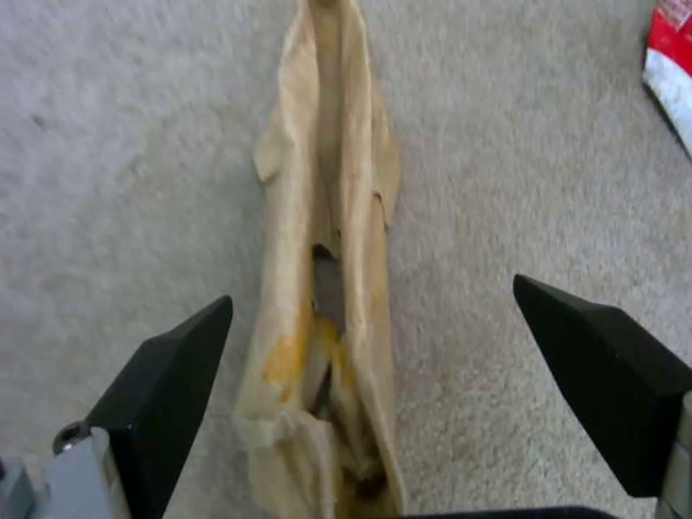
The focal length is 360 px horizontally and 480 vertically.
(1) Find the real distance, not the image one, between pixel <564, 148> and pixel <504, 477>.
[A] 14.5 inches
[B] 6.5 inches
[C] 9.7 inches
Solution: [B] 6.5 inches
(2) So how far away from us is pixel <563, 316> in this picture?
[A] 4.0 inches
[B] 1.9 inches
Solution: [A] 4.0 inches
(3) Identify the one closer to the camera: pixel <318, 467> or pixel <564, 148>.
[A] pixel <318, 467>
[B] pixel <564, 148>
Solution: [A] pixel <318, 467>
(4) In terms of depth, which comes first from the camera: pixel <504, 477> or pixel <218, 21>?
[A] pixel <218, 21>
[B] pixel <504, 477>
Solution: [B] pixel <504, 477>
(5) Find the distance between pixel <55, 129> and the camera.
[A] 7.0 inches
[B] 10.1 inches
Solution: [A] 7.0 inches
